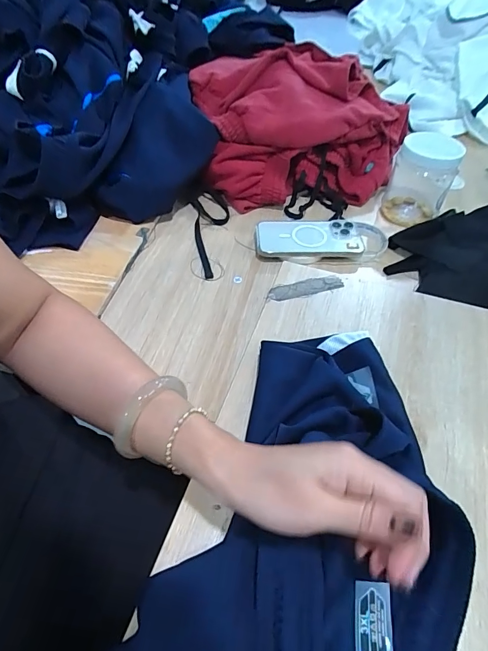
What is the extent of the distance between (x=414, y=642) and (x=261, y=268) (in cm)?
45.6

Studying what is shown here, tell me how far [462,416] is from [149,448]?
30.5 centimetres

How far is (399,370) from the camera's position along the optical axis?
422 mm

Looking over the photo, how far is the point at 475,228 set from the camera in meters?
0.589

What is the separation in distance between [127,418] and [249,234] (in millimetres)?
417

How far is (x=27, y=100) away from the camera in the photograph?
56.7cm

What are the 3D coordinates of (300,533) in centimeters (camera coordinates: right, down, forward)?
(3.4, 12.2, 22.9)

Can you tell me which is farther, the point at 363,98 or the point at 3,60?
the point at 363,98

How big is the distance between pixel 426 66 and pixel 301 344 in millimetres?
979

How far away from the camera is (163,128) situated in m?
0.611

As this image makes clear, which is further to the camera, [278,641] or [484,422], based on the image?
[484,422]

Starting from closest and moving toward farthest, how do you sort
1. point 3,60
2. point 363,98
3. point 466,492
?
point 466,492, point 3,60, point 363,98

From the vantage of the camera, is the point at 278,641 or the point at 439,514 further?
the point at 439,514

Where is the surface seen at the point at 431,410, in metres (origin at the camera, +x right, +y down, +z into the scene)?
(0.189, 0.086, 0.392)

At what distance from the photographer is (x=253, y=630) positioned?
0.254 m

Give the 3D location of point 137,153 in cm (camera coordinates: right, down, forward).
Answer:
(-16.5, -26.7, 60.1)

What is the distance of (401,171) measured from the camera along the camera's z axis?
0.647 metres

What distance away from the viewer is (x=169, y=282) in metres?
0.557

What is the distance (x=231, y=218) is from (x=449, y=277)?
1.180ft

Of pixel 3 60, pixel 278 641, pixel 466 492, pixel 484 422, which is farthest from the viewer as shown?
pixel 3 60

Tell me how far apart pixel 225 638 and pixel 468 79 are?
3.776ft

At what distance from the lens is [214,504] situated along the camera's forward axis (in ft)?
1.092

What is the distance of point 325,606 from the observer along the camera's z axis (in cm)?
25.6
